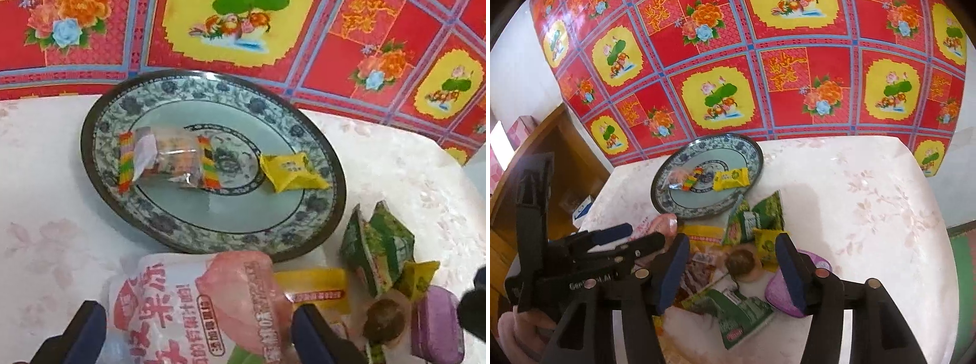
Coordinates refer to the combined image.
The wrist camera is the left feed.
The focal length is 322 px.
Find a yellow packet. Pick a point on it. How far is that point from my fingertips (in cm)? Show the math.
Where the fingertips would meet: pixel (196, 305), depth ≈ 13.1 cm
Yellow packet: pixel (291, 171), depth ≈ 19.5 cm
Ahead = object depth − fingertip depth = 19.5 − 13.1 = 6.4 cm
Right of the fingertips ≈ 6.0 cm
Down from the fingertips ≈ -6.7 cm
Distance = √(ahead² + right² + down²) = √(6.4² + 6.0² + (-6.7)²) = 11.0 cm
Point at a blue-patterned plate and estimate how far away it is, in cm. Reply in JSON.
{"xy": [158, 227], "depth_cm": 16.2}
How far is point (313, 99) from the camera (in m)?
0.293
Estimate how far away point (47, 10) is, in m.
0.178
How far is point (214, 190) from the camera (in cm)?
19.4
